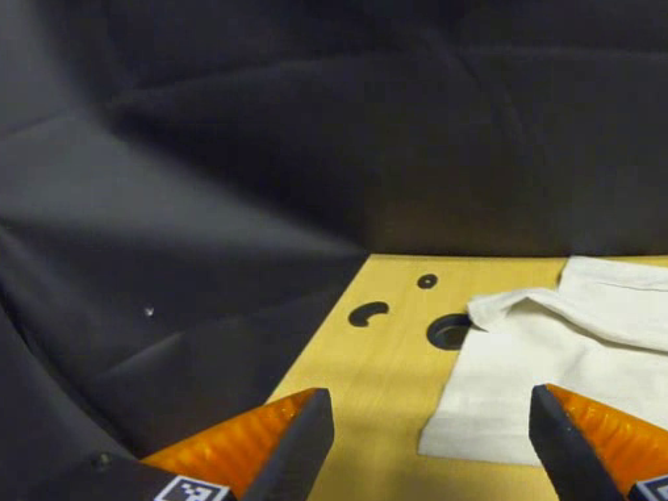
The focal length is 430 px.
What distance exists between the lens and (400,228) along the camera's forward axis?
46.8cm

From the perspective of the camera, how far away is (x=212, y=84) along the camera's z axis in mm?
374

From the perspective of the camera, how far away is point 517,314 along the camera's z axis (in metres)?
0.369

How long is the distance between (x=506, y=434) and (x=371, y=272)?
29.8 centimetres

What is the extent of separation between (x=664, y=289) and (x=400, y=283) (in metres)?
0.291

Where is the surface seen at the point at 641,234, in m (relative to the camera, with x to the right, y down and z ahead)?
(0.313, -0.010, 0.350)

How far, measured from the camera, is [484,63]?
0.890ft

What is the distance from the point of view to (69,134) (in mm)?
458

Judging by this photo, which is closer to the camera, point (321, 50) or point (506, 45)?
point (506, 45)

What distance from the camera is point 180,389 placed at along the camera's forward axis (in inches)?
23.09

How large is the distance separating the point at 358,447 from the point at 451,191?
279 millimetres

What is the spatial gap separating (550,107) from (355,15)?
0.176 metres

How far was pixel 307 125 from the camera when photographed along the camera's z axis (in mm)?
382

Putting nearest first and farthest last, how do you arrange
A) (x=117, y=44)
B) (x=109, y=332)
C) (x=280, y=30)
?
(x=280, y=30), (x=117, y=44), (x=109, y=332)

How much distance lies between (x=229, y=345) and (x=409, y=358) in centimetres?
31.6

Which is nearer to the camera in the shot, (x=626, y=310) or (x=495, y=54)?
(x=495, y=54)

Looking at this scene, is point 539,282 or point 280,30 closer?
point 280,30

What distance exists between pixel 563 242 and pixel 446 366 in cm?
20.2

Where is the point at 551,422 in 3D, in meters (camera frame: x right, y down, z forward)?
(0.068, 0.069, 0.117)

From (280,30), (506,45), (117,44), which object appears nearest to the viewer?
(506,45)

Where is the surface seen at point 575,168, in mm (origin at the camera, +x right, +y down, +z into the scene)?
(210, -79, 319)

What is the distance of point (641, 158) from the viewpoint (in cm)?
28.1

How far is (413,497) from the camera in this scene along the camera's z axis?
0.233 meters
